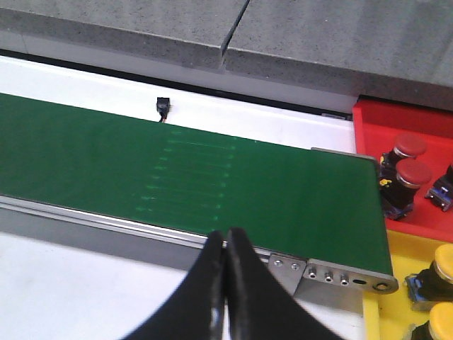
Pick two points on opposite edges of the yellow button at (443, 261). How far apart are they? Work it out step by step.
Real size ≈ 2.7 cm
Edges: (443, 244), (443, 273)
Apparent size = 273 - 244 = 29 px
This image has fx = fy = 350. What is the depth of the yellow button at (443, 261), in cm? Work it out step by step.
Depth = focal length · real size / apparent size = 350 · 2.7 / 29 = 32.6 cm
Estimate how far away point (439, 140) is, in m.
0.557
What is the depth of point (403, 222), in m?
0.435
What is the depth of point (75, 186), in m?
0.357
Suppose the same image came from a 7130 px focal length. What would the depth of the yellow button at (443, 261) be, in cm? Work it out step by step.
Depth = focal length · real size / apparent size = 7130 · 2.7 / 29 = 663.8 cm
